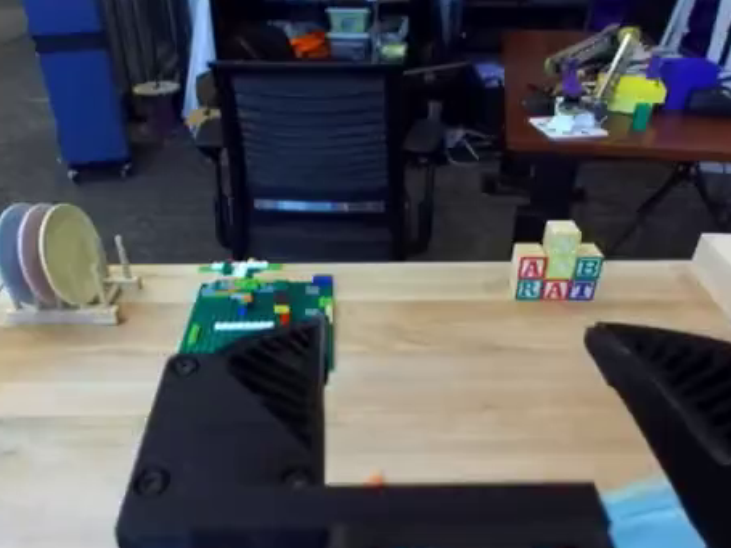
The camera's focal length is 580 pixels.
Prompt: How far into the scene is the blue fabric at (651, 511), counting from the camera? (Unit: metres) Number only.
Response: 0.35

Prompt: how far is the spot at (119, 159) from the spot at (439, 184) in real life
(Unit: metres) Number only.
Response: 1.80

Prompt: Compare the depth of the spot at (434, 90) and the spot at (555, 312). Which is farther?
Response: spot at (434, 90)

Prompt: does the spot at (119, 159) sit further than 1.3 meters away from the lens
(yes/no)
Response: Yes.

